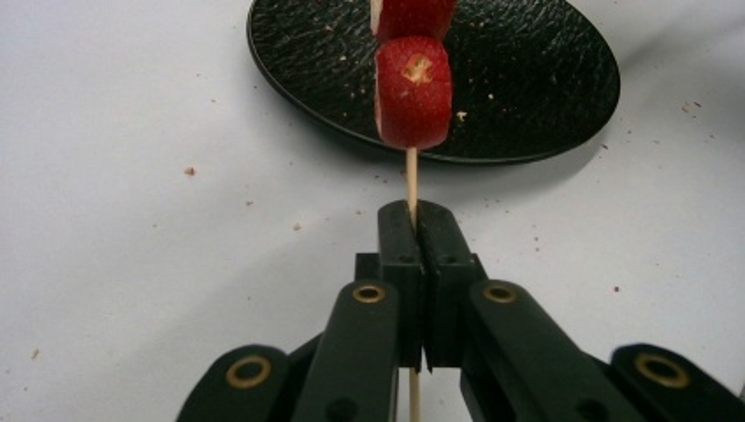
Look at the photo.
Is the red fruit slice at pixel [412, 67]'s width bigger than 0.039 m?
no
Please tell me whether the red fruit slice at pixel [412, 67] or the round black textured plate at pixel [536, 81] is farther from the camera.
the round black textured plate
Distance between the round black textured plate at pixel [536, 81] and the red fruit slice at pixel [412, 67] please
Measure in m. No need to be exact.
approx. 0.16 m
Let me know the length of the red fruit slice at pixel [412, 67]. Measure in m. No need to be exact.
approx. 0.03 m
